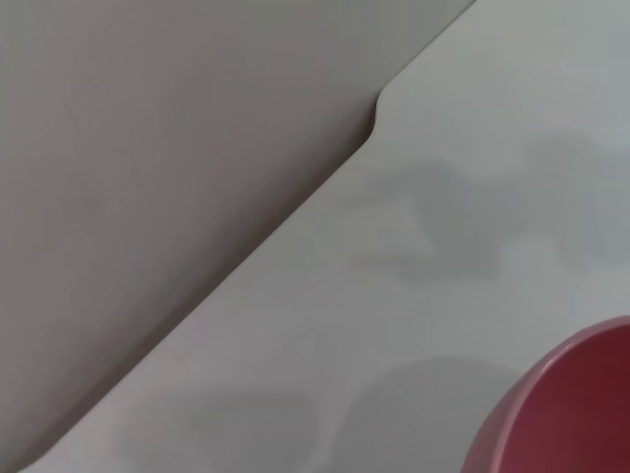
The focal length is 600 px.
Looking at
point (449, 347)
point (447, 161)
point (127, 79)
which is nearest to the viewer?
point (127, 79)

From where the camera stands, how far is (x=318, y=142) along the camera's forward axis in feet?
1.456

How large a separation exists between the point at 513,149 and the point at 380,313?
0.166m

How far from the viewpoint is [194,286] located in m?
0.410

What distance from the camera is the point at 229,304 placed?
1.242ft

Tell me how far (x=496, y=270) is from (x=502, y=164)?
0.297 feet

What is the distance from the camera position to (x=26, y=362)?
0.320m

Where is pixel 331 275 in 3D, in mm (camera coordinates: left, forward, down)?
(-15, 383, 23)

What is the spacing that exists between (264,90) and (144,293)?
5.67 inches

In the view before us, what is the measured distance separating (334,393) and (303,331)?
0.043 m

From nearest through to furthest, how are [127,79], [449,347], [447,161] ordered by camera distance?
[127,79]
[449,347]
[447,161]

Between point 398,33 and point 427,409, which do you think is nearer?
point 427,409

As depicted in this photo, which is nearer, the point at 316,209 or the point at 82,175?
the point at 82,175

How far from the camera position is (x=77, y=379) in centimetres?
36.3

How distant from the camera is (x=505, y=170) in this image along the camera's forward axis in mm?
422

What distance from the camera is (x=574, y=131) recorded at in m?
0.437

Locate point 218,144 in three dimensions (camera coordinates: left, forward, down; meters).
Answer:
(0.053, 0.353, -0.056)

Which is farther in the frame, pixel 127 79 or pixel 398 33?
pixel 398 33

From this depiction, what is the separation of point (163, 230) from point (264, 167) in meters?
0.087

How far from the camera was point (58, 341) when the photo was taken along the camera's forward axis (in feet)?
1.089

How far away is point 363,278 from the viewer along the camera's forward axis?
0.380 m

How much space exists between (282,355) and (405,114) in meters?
0.217

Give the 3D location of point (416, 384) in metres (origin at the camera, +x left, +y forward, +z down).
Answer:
(-0.061, 0.336, 0.081)
